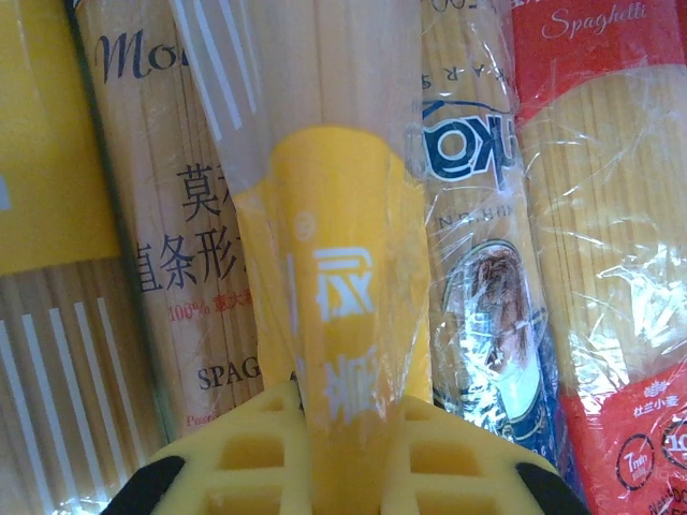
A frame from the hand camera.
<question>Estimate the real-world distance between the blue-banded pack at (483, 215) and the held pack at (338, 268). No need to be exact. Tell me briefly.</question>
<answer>Around 0.08m, point to point.</answer>
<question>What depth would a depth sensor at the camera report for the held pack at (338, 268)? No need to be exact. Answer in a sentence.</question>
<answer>It's about 0.06m away.</answer>
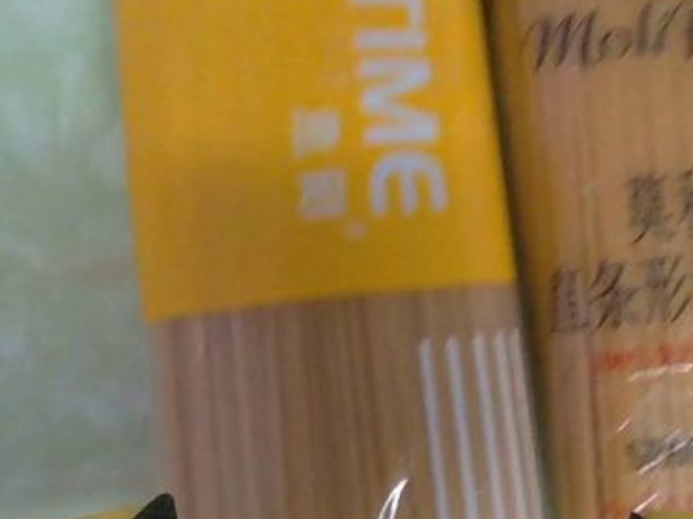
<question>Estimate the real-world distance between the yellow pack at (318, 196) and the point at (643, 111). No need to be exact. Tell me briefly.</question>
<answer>Around 0.07m, point to point.</answer>
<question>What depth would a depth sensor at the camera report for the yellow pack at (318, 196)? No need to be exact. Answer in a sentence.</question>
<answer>It's about 0.15m away.</answer>
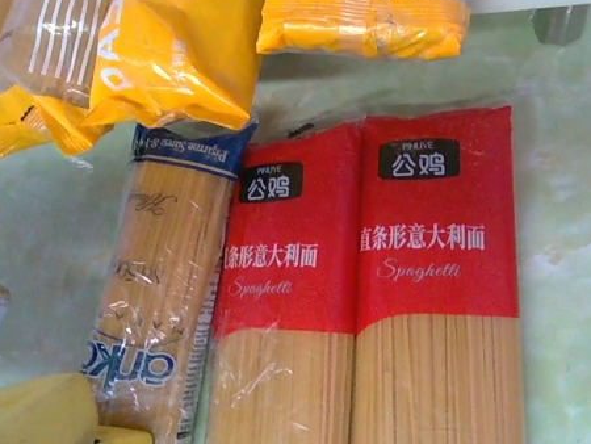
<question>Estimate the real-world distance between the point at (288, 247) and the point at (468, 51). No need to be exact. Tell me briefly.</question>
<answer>Around 0.15m, point to point.</answer>
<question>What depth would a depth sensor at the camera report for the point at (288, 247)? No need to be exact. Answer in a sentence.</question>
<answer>It's about 0.26m away.</answer>
